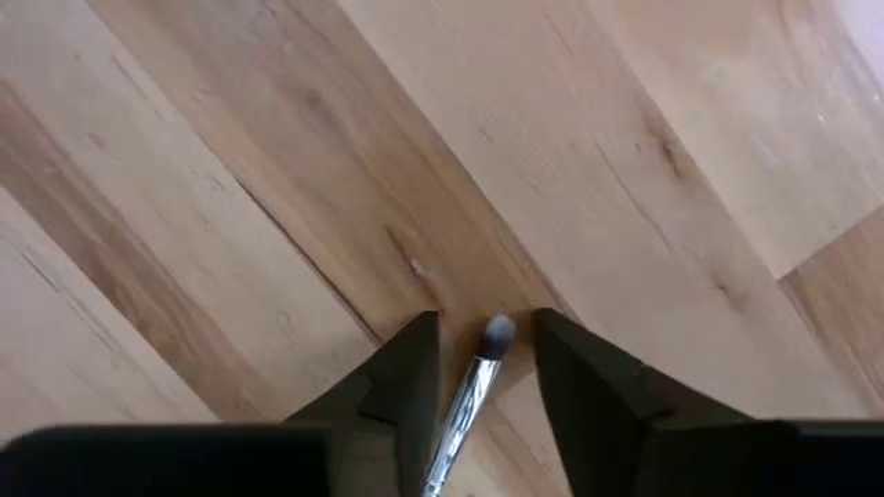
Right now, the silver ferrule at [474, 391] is 0.6 inches from the gripper tips.
